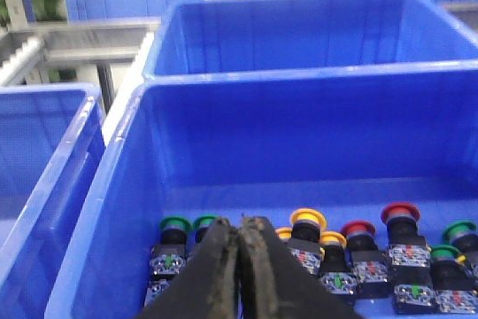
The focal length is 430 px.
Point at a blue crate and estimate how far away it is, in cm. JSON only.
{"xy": [213, 38], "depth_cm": 80.3}
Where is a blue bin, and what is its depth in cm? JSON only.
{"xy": [345, 144], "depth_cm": 54.8}
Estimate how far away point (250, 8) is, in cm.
77.2
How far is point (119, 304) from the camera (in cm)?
35.6
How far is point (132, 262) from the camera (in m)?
0.402
